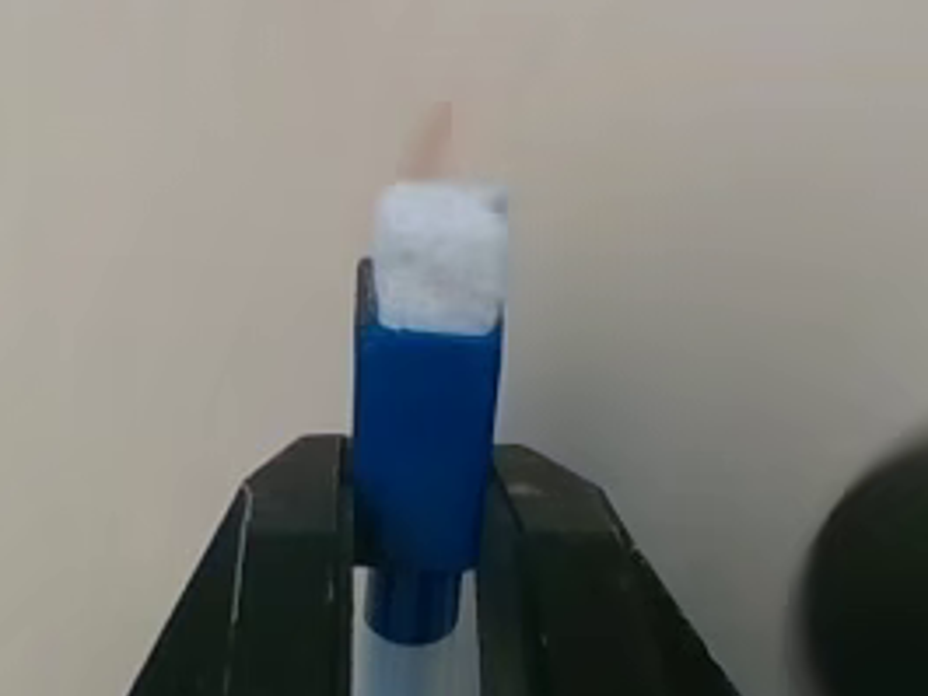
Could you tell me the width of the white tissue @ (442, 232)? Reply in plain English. Close to 11 millimetres.
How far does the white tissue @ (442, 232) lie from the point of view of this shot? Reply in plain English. It's roughly 114 millimetres from the lens.
